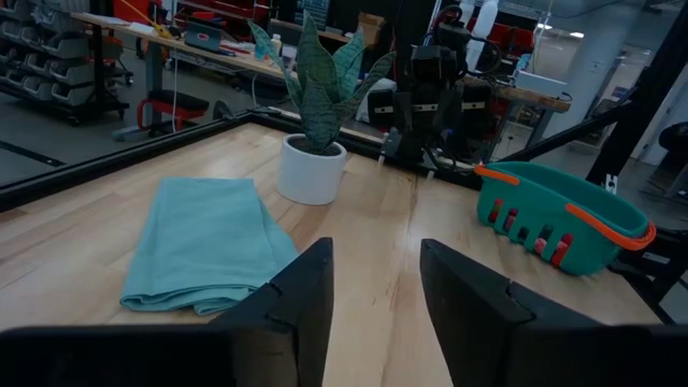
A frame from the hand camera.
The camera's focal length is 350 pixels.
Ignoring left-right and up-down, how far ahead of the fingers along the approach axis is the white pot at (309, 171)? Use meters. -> 0.361
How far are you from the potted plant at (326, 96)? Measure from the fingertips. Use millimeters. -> 348
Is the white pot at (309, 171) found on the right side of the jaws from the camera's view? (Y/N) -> N
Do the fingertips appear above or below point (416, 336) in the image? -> above
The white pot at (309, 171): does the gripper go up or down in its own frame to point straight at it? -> down
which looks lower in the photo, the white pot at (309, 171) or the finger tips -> the finger tips
